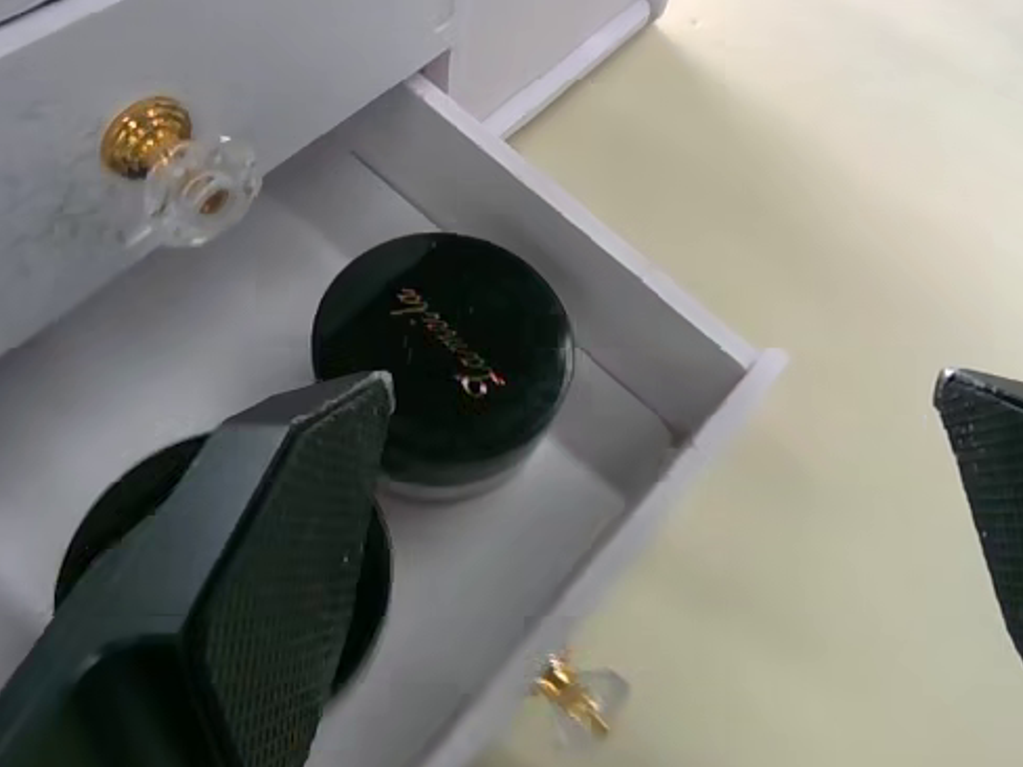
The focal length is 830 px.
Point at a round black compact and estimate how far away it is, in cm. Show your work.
Pixel: (449, 313)
Endpoints: (380, 246), (519, 465)
Span in pixels = √((519 − 380)² + (465 − 246)²) = 259 px
Real span ≈ 5.3 cm
Depth = focal length × real span / span in pixels = 830 × 5.3 / 259 = 17.0 cm
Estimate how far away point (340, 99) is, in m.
0.150
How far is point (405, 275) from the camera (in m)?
0.168
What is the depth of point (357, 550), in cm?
8.7
